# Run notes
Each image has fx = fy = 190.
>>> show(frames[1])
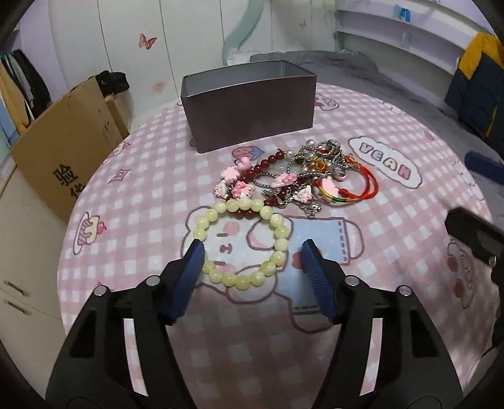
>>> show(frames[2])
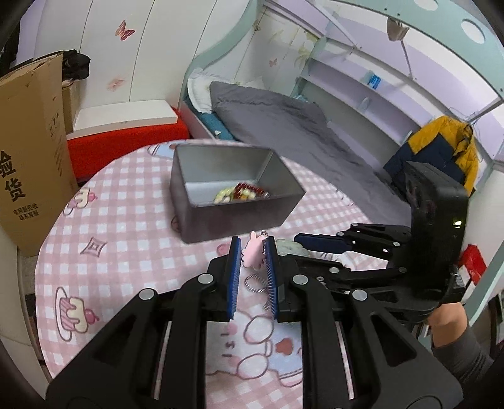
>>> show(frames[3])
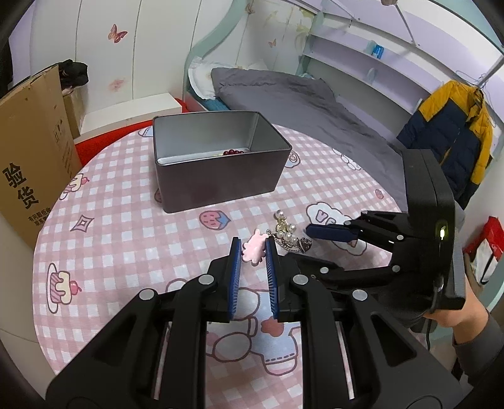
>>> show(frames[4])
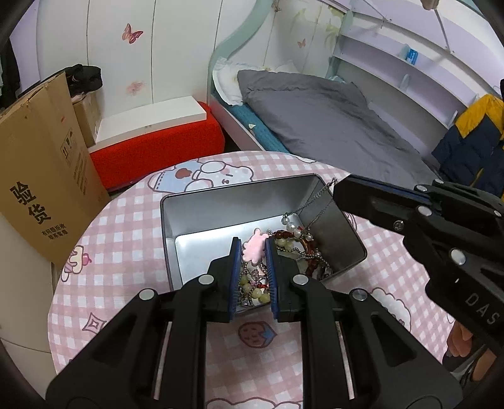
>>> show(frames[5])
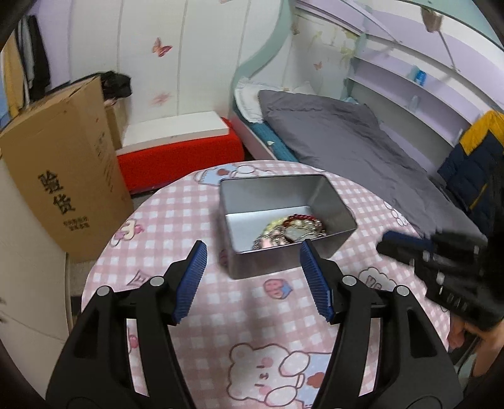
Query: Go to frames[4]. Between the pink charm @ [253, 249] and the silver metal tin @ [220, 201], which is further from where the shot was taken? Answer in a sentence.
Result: The more distant is the silver metal tin.
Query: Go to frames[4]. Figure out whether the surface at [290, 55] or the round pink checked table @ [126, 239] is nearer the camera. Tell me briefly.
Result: The round pink checked table @ [126, 239].
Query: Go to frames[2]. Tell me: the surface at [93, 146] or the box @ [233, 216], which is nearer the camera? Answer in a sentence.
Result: It looks like the box @ [233, 216] is nearer.
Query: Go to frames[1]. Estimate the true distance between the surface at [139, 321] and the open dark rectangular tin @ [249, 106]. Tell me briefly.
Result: Close to 18.8 centimeters.
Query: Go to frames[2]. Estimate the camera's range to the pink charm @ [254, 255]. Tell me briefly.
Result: Around 12.1 centimeters.
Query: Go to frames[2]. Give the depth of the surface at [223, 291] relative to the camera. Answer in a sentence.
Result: The surface at [223, 291] sits about 7.5 centimeters away.
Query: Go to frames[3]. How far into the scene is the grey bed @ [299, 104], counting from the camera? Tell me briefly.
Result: Maybe 107.5 centimeters.
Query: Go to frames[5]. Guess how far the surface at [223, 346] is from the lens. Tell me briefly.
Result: 14.5 centimeters from the camera.
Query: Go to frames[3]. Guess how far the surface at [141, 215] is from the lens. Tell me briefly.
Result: Looks like 18.2 centimeters.
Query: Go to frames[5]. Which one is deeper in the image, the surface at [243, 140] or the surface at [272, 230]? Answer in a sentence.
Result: The surface at [243, 140] sits farther back.
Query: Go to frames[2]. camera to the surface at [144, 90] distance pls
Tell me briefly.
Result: Roughly 100.6 centimeters.
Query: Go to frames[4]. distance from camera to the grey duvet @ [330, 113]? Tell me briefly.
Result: Depth: 94.1 centimeters.
